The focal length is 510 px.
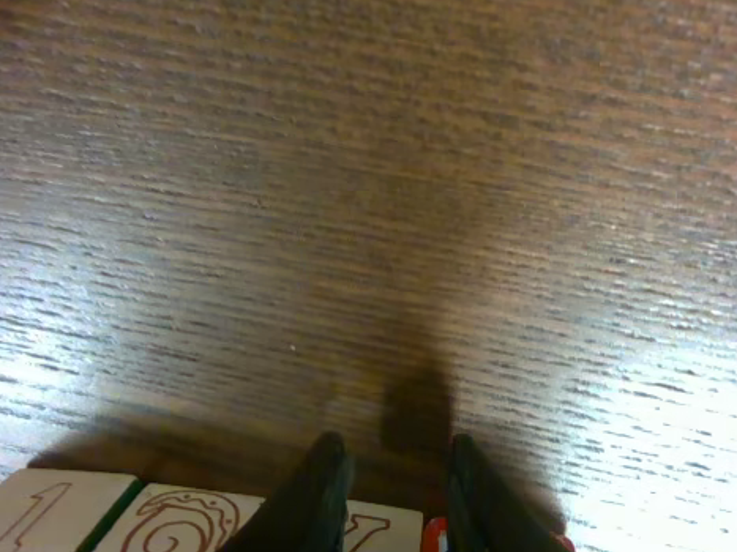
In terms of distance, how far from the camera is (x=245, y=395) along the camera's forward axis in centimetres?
10.7

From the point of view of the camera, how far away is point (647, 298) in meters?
0.085

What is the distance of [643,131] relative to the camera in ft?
0.251

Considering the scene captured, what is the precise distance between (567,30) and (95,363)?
0.109 meters

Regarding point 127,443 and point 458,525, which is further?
point 127,443

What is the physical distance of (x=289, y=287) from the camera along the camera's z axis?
0.317 feet

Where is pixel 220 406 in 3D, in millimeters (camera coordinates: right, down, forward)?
(-31, 27, 109)

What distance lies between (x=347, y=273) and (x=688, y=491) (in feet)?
0.260

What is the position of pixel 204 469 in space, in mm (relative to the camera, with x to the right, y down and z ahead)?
(-36, 43, 115)

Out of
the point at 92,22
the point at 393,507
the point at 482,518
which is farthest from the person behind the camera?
the point at 393,507

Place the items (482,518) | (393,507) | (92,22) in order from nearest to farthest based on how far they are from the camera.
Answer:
(482,518) → (92,22) → (393,507)

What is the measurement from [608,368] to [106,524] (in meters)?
0.104

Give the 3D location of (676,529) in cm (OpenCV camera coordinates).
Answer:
(6.2, 5.1, 10.0)

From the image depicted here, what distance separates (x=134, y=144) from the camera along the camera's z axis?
0.300ft

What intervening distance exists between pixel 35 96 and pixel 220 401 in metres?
0.066

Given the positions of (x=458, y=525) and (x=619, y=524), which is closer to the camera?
(x=458, y=525)

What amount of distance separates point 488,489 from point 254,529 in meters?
0.031

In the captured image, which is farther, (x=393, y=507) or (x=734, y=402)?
(x=393, y=507)

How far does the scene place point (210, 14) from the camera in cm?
8.2

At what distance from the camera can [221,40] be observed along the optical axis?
0.272ft

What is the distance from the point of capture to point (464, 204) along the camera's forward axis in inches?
3.36

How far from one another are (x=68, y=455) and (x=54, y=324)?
0.034 m

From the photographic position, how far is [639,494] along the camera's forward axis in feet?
0.325
